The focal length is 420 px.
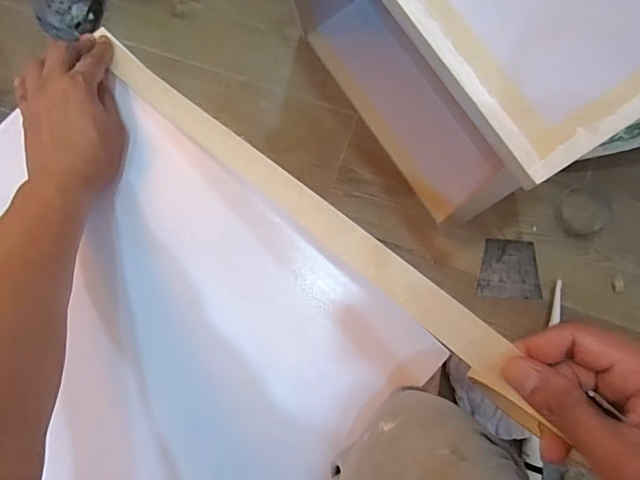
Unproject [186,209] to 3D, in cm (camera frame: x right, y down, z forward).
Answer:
(-12.5, -2.8, 39.6)

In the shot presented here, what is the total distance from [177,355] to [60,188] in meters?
0.173

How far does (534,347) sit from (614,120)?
15.2 cm

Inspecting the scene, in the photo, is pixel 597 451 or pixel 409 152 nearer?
pixel 597 451

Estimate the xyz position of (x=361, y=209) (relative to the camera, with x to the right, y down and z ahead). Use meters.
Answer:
(0.074, -0.053, 0.748)

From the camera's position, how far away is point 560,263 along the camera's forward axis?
701 millimetres

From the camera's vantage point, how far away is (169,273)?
39.3 centimetres

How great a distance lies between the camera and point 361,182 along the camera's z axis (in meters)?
0.751

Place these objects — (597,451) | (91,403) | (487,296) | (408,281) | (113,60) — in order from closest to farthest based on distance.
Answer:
(597,451) < (408,281) < (91,403) < (113,60) < (487,296)

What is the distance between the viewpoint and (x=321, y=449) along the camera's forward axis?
0.367 metres

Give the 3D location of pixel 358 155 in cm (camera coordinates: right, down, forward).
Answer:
(6.8, -15.1, 75.4)

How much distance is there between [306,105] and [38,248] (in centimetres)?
56.0

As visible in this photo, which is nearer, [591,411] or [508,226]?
[591,411]

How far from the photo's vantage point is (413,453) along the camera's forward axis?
235mm

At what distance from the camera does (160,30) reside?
809 millimetres

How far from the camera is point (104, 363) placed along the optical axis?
1.274ft

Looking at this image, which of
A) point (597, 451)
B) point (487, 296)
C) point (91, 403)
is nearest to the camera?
point (597, 451)

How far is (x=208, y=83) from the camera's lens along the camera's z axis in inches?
31.31

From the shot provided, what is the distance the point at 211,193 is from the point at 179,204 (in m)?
0.034

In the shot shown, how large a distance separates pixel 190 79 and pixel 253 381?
62.4 cm

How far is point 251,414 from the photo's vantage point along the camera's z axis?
0.379 metres

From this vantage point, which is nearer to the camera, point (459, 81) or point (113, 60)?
point (459, 81)

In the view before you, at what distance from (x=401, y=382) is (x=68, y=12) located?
2.785 feet
